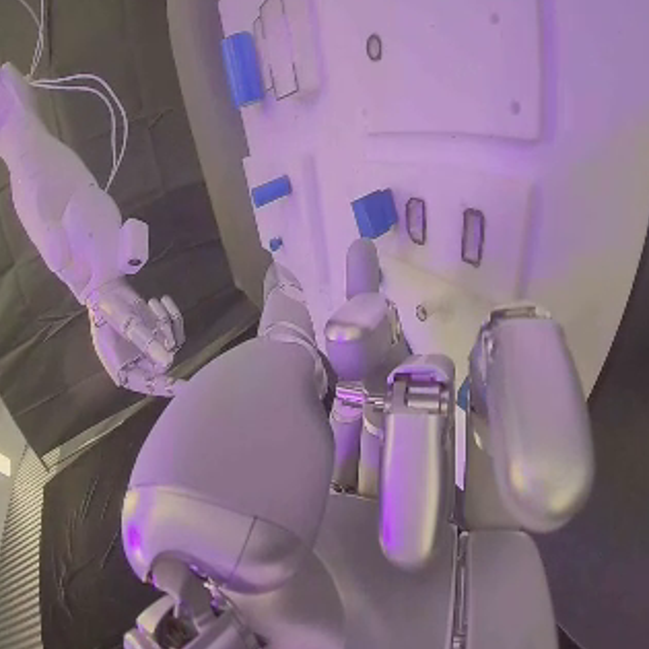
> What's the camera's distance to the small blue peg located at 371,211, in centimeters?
15.9 centimeters
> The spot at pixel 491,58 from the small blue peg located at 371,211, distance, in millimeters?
92 millimeters
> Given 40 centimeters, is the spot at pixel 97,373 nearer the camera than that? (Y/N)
N
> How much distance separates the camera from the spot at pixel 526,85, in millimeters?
79 millimeters
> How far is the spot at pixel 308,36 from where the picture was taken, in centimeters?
16.3 centimeters
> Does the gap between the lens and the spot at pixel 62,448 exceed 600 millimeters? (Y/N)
Y
